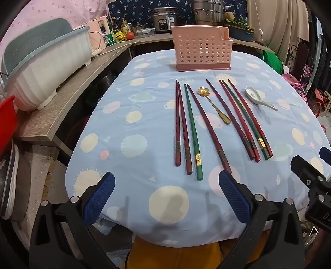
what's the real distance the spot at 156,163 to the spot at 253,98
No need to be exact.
As the crow flies, the spot at 156,163 to the spot at 253,98 is 253 millimeters.
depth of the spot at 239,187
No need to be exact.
Relative to the camera, the spot at 239,187 sits at a depth of 77 millimeters.
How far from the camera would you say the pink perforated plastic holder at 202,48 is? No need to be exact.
Along the camera's viewing axis, the pink perforated plastic holder at 202,48 is 295 millimeters out.
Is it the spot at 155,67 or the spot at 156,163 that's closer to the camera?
Between the spot at 155,67 and the spot at 156,163, the lens is nearest to the spot at 156,163.
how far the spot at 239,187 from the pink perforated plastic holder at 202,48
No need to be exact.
The distance from the spot at 239,187 to the pink perforated plastic holder at 202,48 is 363 millimeters.
